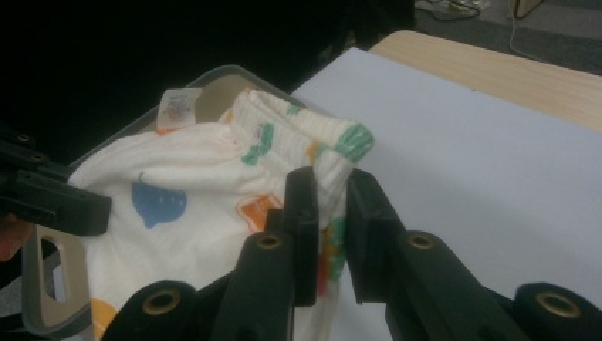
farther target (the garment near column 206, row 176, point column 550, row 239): Point column 550, row 239
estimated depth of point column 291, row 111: 126 millimeters
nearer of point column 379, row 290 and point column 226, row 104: Point column 379, row 290
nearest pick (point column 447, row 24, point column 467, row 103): Point column 467, row 103
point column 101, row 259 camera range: 147 millimeters
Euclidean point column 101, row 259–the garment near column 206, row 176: 72 millimeters
